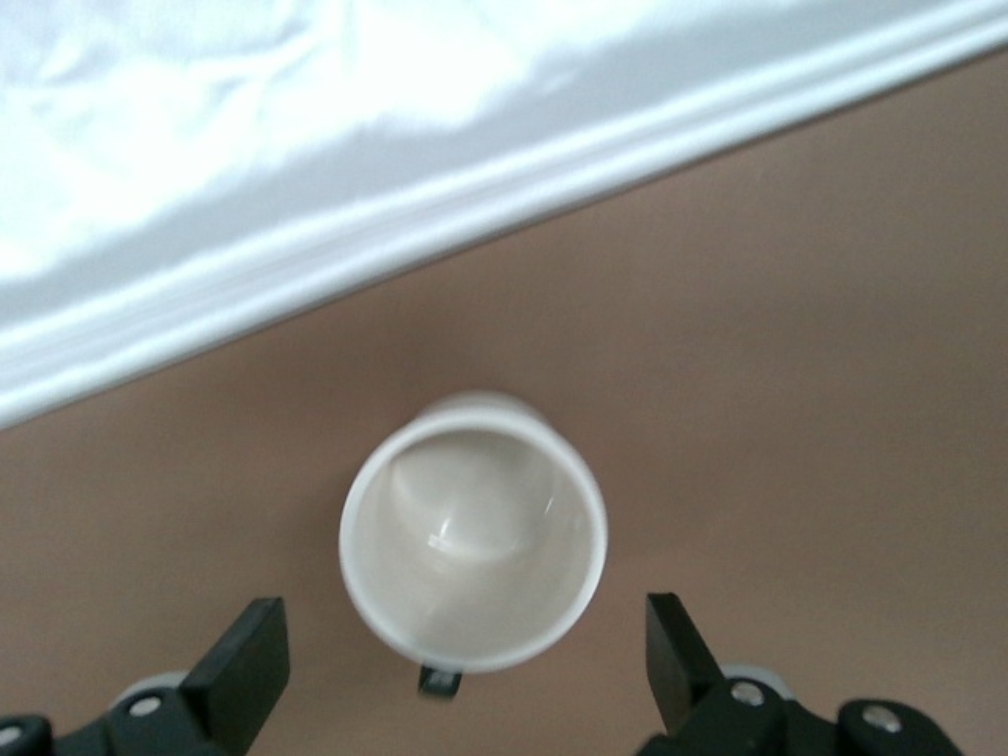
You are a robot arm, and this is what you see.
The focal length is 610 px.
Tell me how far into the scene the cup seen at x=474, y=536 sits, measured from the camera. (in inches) I'd say 11.6 inches.
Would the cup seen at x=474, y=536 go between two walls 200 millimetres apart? Yes
